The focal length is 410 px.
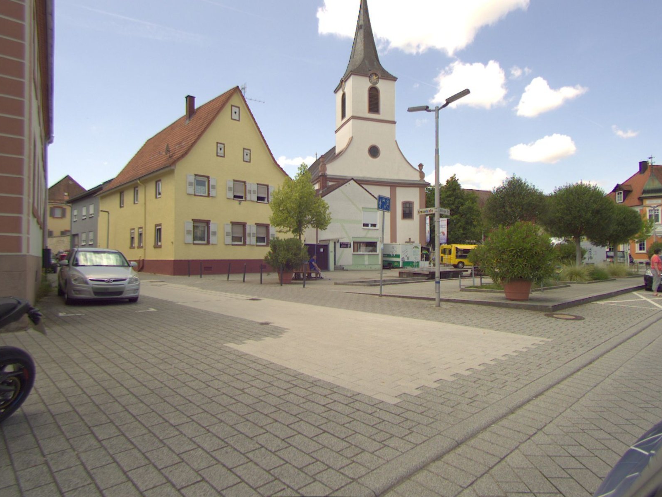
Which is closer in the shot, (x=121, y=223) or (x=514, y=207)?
(x=514, y=207)

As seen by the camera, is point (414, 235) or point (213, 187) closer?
point (213, 187)

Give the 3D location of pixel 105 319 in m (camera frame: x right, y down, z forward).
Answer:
(-4.61, 1.39, 8.23)

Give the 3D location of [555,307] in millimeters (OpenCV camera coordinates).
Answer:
(5367, 1354, 10113)

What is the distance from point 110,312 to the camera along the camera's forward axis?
9.03 m

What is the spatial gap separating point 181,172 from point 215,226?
397 centimetres

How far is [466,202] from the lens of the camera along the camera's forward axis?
5902 centimetres

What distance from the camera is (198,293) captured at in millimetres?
14502

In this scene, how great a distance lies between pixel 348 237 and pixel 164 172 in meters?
17.3

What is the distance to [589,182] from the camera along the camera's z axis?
66.4 feet

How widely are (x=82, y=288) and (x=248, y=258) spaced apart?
1901 cm

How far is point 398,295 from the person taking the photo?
43.4 ft

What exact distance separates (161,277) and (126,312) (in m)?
15.7

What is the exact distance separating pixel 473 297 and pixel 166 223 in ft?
67.8

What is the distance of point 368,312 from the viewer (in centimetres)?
975

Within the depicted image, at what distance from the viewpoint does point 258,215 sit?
2959 centimetres

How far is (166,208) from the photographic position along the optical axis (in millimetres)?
26048

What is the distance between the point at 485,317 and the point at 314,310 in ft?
12.8

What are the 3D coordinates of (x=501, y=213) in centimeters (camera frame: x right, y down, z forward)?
(631, -124, 1552)

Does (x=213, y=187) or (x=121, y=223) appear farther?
(x=121, y=223)

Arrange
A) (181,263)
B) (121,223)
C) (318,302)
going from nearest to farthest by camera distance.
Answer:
(318,302) → (181,263) → (121,223)

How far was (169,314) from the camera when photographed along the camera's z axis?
8931 mm

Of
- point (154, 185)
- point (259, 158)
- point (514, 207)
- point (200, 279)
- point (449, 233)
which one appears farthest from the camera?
point (449, 233)
